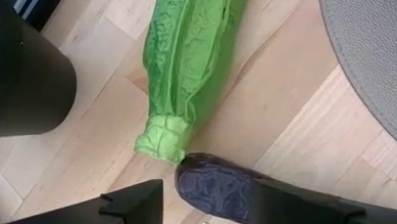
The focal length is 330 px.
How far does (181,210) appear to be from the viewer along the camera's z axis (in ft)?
0.794

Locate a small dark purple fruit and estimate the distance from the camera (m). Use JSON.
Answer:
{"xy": [214, 190], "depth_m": 0.205}

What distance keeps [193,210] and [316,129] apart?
0.338ft

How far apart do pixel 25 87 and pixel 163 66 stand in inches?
3.88

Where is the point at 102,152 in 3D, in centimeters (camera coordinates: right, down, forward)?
(-8.2, 3.5, 27.6)

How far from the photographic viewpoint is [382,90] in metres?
0.222

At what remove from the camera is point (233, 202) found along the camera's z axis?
0.657 feet

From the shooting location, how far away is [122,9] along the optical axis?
30.6 cm

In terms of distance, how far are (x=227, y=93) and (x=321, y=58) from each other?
0.068 metres

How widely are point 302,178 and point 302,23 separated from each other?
0.366ft

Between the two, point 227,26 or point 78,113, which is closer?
point 227,26

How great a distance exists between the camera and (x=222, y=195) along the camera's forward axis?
20.3 centimetres

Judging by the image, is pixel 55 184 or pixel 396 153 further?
pixel 55 184

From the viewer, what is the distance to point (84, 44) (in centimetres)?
30.9

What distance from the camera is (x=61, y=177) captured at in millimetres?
283

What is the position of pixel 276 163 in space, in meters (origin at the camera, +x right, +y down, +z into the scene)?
(0.054, 0.036, 0.230)

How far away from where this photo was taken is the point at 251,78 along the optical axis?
25.1 centimetres
